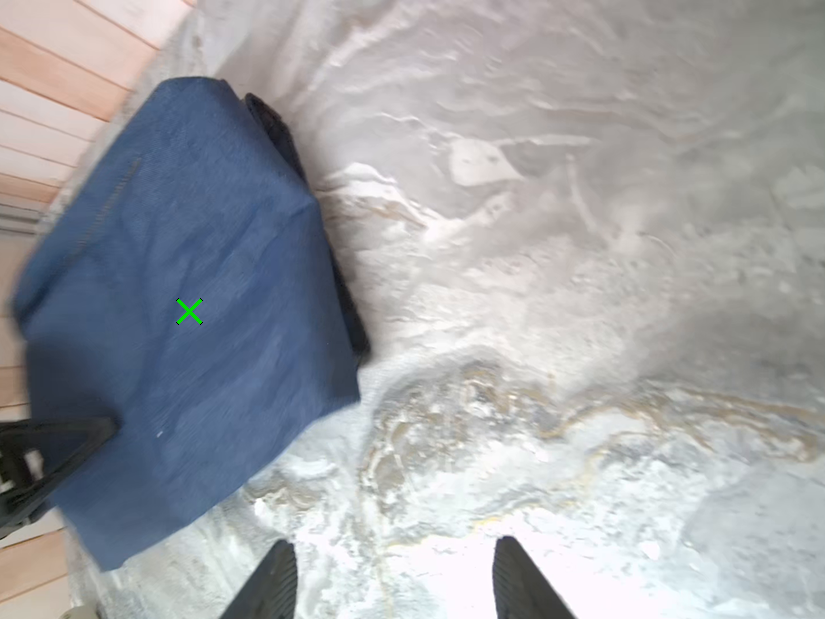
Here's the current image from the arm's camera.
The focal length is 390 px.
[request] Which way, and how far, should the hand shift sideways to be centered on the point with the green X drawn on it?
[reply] Left: 134 millimetres.
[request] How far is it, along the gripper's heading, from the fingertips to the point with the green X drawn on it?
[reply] Around 167 millimetres.
